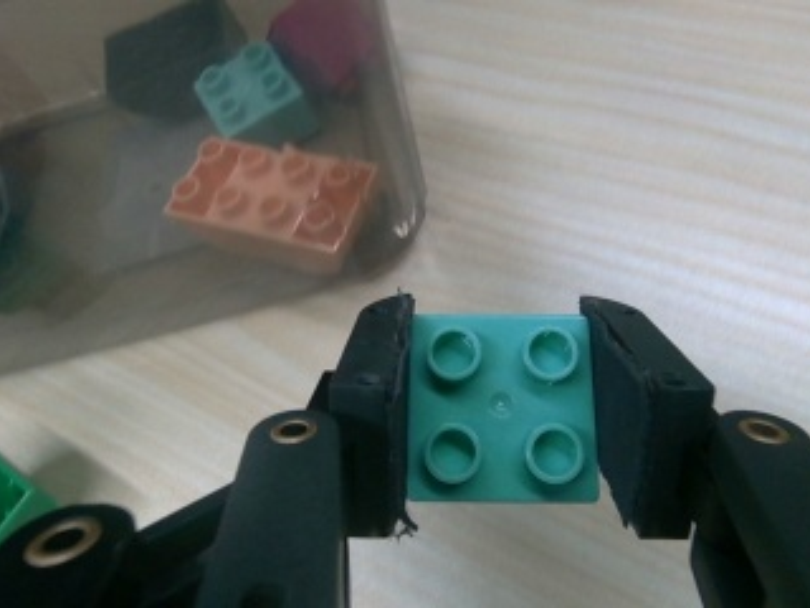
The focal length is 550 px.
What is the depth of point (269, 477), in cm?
6.1
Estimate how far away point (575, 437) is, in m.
0.09
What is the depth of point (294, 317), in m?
0.18
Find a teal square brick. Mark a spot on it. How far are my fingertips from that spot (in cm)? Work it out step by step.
Where the fingertips would meet: pixel (493, 336), depth ≈ 11.2 cm
Teal square brick: pixel (499, 442), depth ≈ 9.1 cm
Forward = object depth - fingertip depth = 9.1 - 11.2 = -2.1 cm
Right of the fingertips ≈ 0.0 cm
Down from the fingertips ≈ 1.6 cm
Total distance = sqrt(forward^2 + right^2 + down^2) = sqrt((-2.1)^2 + 0.0^2 + 1.6^2) = 2.6 cm
